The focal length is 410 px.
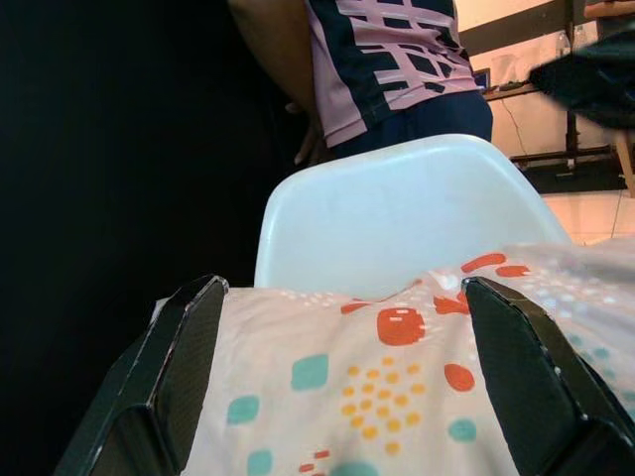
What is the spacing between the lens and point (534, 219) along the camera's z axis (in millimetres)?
419

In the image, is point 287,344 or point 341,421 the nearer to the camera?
point 341,421

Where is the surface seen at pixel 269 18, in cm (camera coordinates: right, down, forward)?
(-6.6, -29.2, 54.1)

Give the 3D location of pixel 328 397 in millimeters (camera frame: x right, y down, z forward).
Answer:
(6, 103, 262)

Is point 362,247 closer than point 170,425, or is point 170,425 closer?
point 170,425

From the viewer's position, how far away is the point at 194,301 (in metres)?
0.092

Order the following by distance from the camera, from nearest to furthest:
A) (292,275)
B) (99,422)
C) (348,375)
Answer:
1. (99,422)
2. (348,375)
3. (292,275)

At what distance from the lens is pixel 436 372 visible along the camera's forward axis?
25.5 centimetres

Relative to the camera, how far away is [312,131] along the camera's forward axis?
709 millimetres

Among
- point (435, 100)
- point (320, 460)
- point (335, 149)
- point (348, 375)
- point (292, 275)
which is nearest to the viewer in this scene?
point (320, 460)

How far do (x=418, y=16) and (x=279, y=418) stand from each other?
1.854 feet

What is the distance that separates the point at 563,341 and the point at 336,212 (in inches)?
14.25

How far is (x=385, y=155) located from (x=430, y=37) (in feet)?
0.813

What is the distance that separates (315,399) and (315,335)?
6.4 centimetres

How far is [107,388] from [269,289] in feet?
1.124

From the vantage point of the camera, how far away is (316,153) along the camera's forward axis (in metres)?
0.725

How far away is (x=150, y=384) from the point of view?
0.070 meters

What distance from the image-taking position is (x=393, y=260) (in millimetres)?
419

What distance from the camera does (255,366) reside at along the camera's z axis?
0.303 metres

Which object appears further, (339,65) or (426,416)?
(339,65)

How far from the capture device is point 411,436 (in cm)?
22.4

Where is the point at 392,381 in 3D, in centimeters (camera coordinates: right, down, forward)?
(4.7, 9.2, 25.8)

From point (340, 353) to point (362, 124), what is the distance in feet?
1.329
